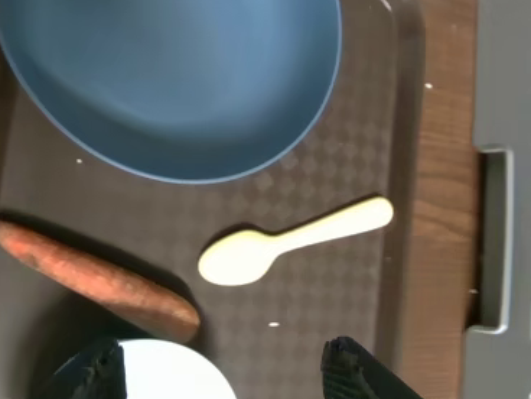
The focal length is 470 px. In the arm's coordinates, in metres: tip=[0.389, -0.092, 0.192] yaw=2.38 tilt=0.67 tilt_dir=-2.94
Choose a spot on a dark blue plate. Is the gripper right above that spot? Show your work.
Dark blue plate: pixel (168, 31)
Spot straight below the gripper: (85, 277)
Gap right in the image ≈ 0.050 m
Gap up in the image ≈ 0.155 m
Image right, in the arm's axes = (cos(yaw), sin(yaw)) = (cos(2.38), sin(2.38)) = (-0.724, 0.690)
Image up, in the arm's axes = (-sin(yaw), cos(yaw)) = (-0.690, -0.724)
Move = gap right * image right + gap up * image up = 0.050 * (-0.724, 0.690) + 0.155 * (-0.690, -0.724) = (-0.143, -0.078) m
Target = tip + move = (0.389, -0.092) + (-0.143, -0.078) = (0.246, -0.170) m
Length of the move = sqrt((-0.143)^2 + (-0.078)^2) = 0.163 m
Lined up (within 0.02 m)? 0.163 >= 0.02, so no
